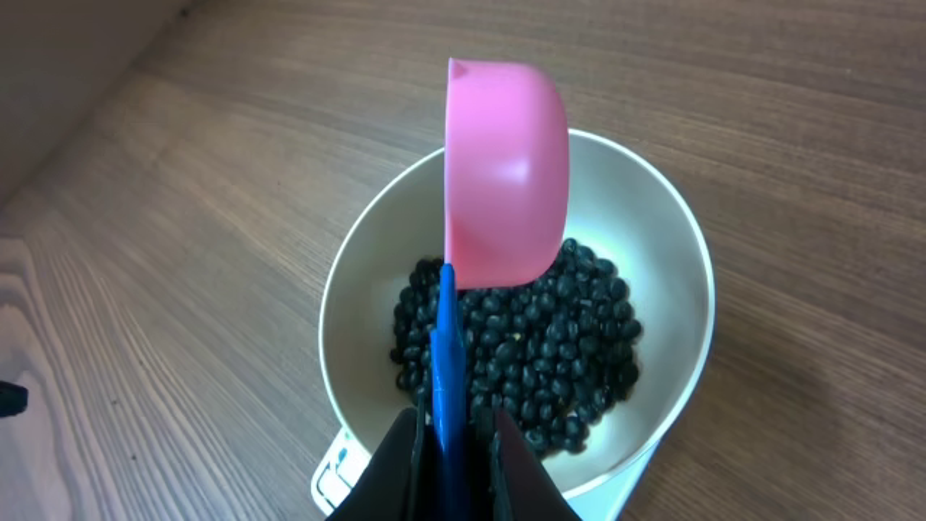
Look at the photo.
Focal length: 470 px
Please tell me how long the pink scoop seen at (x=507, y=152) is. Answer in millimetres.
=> ~70 mm
